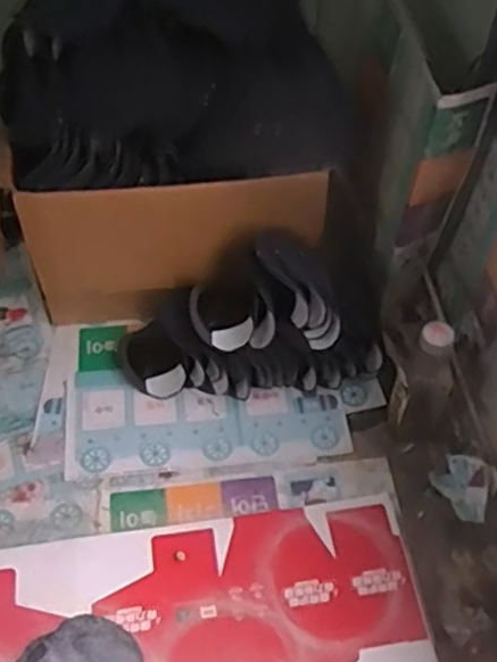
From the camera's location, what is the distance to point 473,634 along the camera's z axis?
2.716 ft

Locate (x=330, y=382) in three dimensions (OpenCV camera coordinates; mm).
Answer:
(115, 73, 1024)

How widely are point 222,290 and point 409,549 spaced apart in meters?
0.42

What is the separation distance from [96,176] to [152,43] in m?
0.17

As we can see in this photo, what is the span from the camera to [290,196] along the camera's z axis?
3.274ft

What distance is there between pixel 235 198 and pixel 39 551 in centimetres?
51.8

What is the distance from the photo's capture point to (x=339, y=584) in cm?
86.8

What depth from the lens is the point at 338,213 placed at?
1.09 metres

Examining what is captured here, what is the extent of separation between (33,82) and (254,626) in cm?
71.6

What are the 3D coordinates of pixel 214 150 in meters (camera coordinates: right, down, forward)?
(-0.042, -0.226, 0.961)

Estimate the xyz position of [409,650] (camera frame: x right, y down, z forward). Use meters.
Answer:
(0.188, 0.372, 0.825)

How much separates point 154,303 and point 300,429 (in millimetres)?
286

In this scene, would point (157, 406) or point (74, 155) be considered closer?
point (74, 155)

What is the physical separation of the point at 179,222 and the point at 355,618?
0.56m

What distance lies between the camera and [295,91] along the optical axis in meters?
0.94

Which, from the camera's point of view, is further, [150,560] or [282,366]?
[282,366]

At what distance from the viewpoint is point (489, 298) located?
100.5cm

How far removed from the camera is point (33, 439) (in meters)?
1.01

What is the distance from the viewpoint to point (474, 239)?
105.2 cm

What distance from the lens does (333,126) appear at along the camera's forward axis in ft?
3.29
